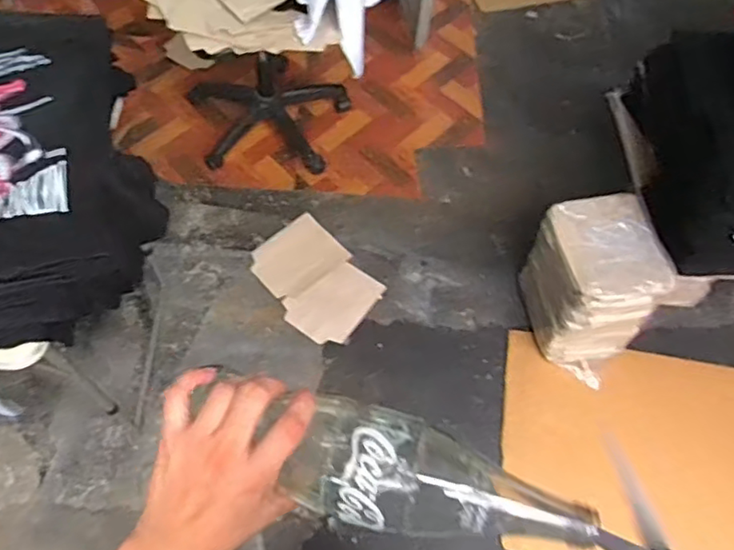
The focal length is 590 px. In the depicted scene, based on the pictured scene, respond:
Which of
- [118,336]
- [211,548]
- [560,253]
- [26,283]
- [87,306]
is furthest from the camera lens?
[118,336]

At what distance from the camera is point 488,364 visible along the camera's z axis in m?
1.763

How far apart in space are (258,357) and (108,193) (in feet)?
3.014

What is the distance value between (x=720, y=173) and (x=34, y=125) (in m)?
1.407

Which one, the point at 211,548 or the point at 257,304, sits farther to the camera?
the point at 257,304

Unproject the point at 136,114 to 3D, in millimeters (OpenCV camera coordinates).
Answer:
(-870, -603, 2164)

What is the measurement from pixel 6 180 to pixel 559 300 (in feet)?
4.271

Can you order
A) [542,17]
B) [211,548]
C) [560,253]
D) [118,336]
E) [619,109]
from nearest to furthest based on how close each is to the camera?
[211,548] → [560,253] → [118,336] → [619,109] → [542,17]

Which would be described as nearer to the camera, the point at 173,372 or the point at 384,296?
the point at 173,372

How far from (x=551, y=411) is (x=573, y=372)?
0.432 feet

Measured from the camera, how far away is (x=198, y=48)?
1582mm

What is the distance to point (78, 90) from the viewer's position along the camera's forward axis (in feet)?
3.390

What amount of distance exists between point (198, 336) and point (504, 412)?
931 millimetres

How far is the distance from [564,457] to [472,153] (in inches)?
41.01

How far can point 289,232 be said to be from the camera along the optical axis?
1.911 metres

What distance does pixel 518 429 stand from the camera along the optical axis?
175.2cm

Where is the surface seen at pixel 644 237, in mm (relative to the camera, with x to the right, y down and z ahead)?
(682, -93, 1543)

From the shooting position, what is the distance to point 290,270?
185.5 centimetres

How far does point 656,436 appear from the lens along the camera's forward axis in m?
1.808

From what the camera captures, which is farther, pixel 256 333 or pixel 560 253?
pixel 256 333

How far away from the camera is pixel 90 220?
2.860 feet

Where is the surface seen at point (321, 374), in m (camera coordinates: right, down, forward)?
(-0.138, 0.294, 1.741)

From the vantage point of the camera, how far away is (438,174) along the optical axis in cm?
215.4
